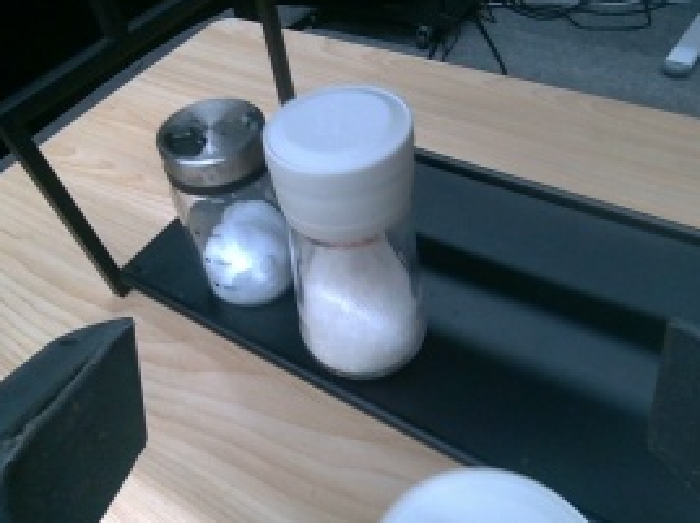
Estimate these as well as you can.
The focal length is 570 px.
[request] Pretend the robot grabs the jar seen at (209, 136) and brings it to the white lid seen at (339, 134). Does the gripper carry it left or right in the frame?
[reply] Right
[request] Check this for me: is the white lid narrower than 10 centimeters?
[reply] Yes
